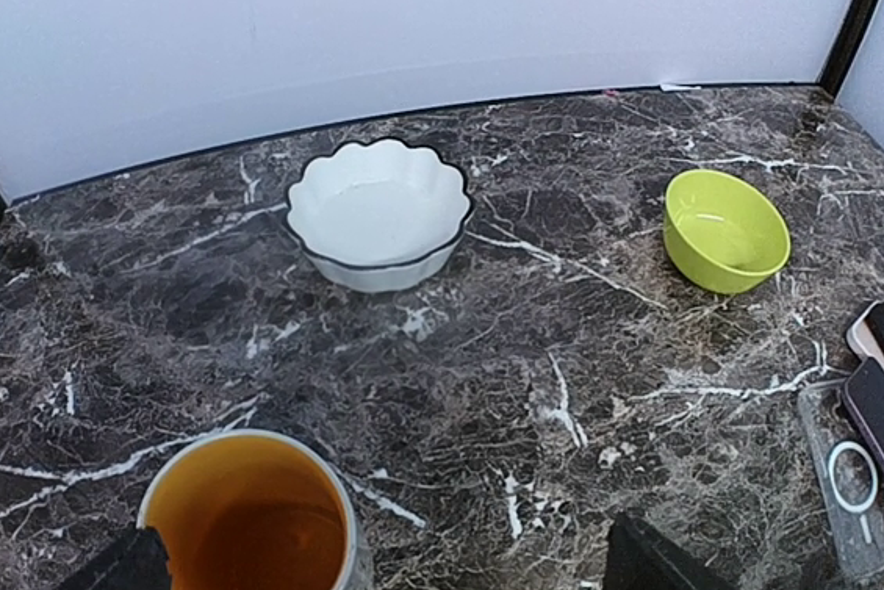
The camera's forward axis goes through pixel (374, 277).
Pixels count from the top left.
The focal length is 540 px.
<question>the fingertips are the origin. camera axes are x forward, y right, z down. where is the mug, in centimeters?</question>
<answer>17.4, -6.0, 10.8</answer>
